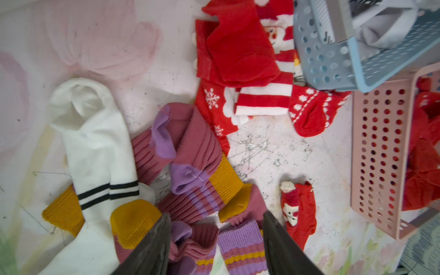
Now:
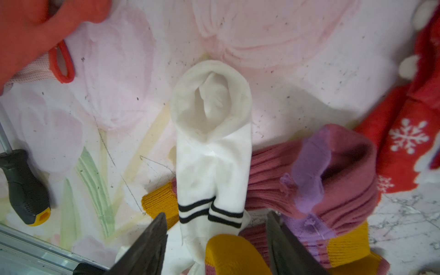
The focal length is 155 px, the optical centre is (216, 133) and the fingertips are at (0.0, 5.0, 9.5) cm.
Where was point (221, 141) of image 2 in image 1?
[99, 131]
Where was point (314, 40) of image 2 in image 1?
[146, 58]
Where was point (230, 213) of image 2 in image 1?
[124, 184]
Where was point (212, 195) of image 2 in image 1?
[108, 178]
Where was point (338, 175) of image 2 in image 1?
[186, 131]
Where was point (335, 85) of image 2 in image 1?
[171, 80]
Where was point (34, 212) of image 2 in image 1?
out of view
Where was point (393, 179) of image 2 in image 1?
[220, 125]
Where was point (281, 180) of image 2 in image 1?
[149, 144]
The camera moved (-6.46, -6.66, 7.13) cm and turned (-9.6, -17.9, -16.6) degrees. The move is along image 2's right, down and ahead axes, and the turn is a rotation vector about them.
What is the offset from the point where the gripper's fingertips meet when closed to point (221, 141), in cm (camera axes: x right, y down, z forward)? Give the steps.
In image 1: (99, 131)
Lens distortion: small
With the camera's turn undone = (99, 131) rotated by (9.6, 17.9, 16.6) degrees = (167, 84)
Parallax in y = 84 - 141 = -57 px
Pixels from centre = 84 - 133 = -49 px
Depth = (focal length · move down - pixels from centre · move ahead) / parallax = (155 · (-6.66) - (-49) · 7.13) / (-57) = (-1032.3 - (-349.37)) / (-57) = -682.93 / (-57) = 12.0 cm
Right of the camera = (x - centre x) · depth / focal length = (221 - 216) · 12.0 / 155 = 0.4 cm
Down from the camera = (y - centre y) · depth / focal length = (141 - 133) · 12.0 / 155 = 0.6 cm
Offset = (right, down, depth) - fingertips = (0.4, 0.6, 12.0) - (0.0, 5.0, 9.5) = (0.4, -4.4, 2.5) cm
If I closed now, would that point be between the fingertips? no
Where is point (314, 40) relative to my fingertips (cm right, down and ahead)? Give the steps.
In image 1: (146, 58)
Lens distortion: small
With the camera's turn undone = (146, 58) rotated by (9.6, 17.9, 16.6) degrees = (222, 18)
Parallax in x = 222 - 314 = -92 px
Pixels from centre = 222 - 216 = 6 px
Depth = (focal length · move right - pixels from centre · move ahead) / parallax = (155 · (-6.46) - 6 · 7.13) / (-92) = (-1001.3 - 42.78) / (-92) = -1044.08 / (-92) = 11.3 cm
Right of the camera ≈ 7.1 cm
Down from the camera ≈ -6.4 cm
Offset = (right, down, depth) - fingertips = (7.1, -6.4, 11.3) - (0.0, 5.0, 9.5) = (7.1, -11.4, 1.8) cm
If I closed now, would that point be between the fingertips? no
